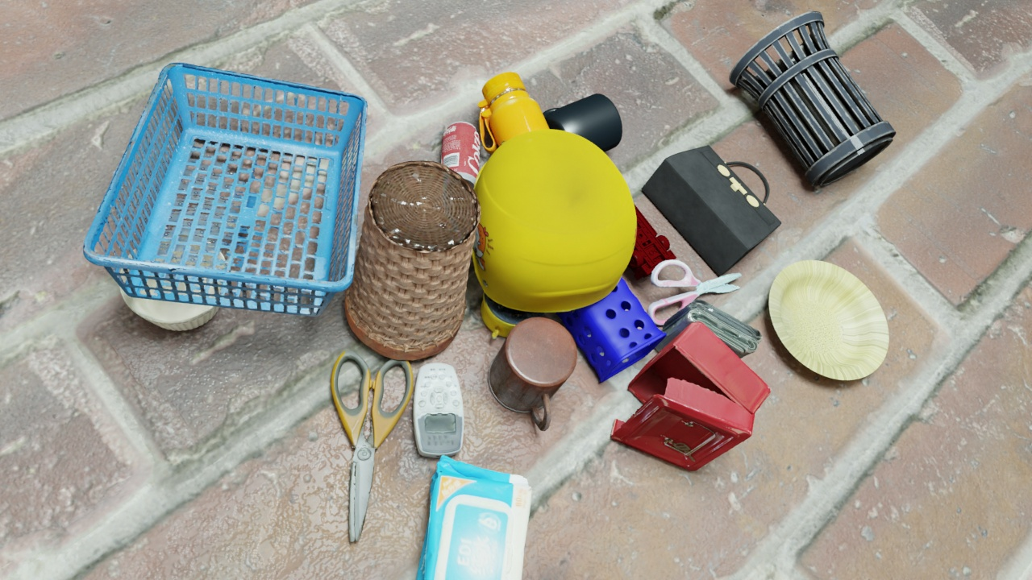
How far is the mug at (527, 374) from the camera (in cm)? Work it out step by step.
Edges: (554, 320), (513, 411)
Physical span ≈ 12.0 cm
Apparent span = √((554 − 513)² + (411 − 320)²) = 100 px
Focal length ≈ 740 px
Depth = focal length × physical span / apparent span = 740 × 12.0 / 100 = 88.8 cm
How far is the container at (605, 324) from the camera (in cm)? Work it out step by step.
Edges: (595, 302), (634, 363)
Physical span ≈ 9.4 cm
Apparent span = √((634 − 595)² + (363 − 302)²) = 72 px
Depth = focal length × physical span / apparent span = 740 × 9.4 / 72 = 96.6 cm
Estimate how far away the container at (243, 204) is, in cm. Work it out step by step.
Edges: (89, 227), (354, 256)
Physical span ≈ 31.5 cm
Apparent span = √((354 − 89)² + (256 − 227)²) = 267 px
Depth = focal length × physical span / apparent span = 740 × 31.5 / 267 = 87.3 cm
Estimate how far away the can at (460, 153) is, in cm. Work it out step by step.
Edges: (466, 122), (465, 179)
Physical span ≈ 8.0 cm
Apparent span = √((466 − 465)² + (179 − 122)²) = 57 px
Depth = focal length × physical span / apparent span = 740 × 8.0 / 57 = 103.9 cm
